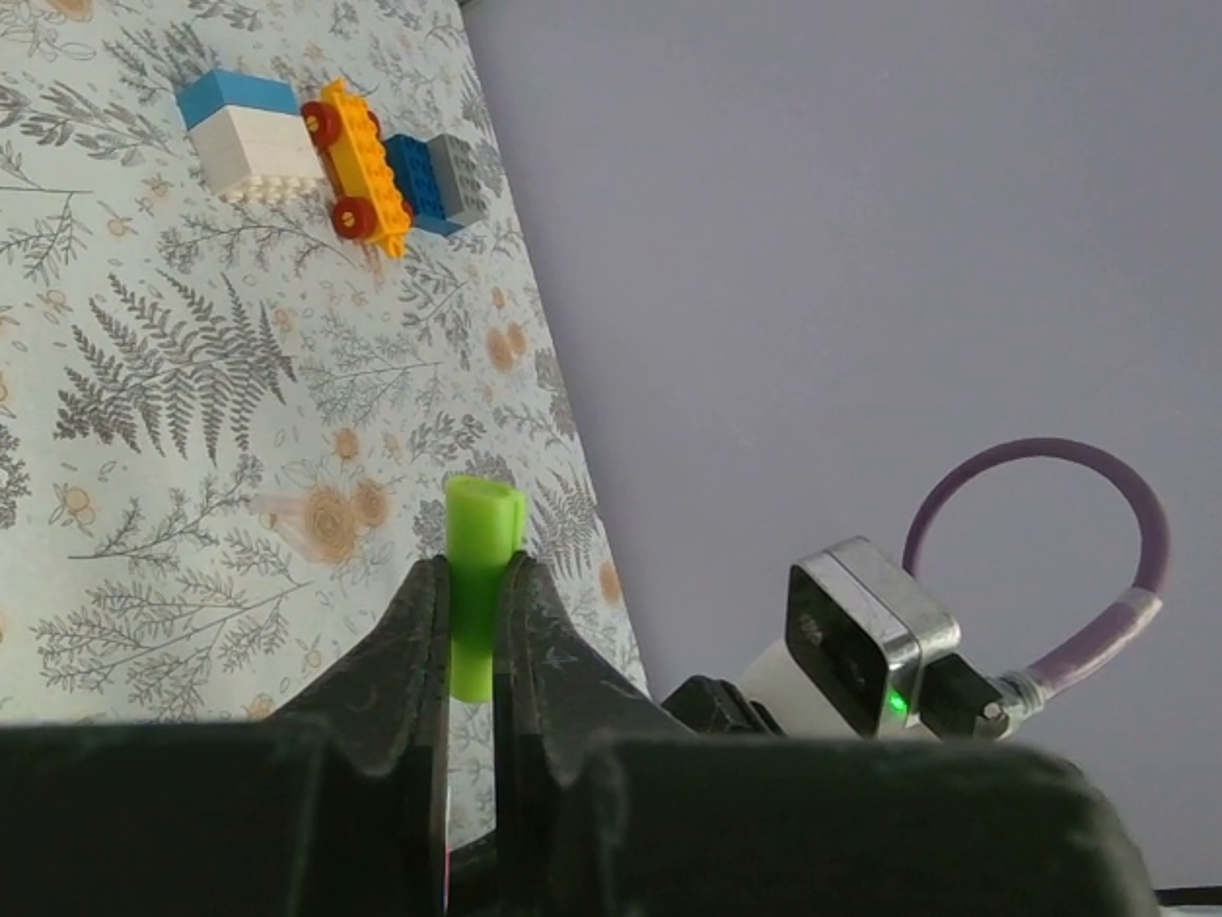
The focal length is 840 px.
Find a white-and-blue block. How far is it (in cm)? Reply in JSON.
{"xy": [226, 88], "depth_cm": 44.7}
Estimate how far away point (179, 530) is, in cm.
38.8
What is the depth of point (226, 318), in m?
0.447
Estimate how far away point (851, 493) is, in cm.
71.5
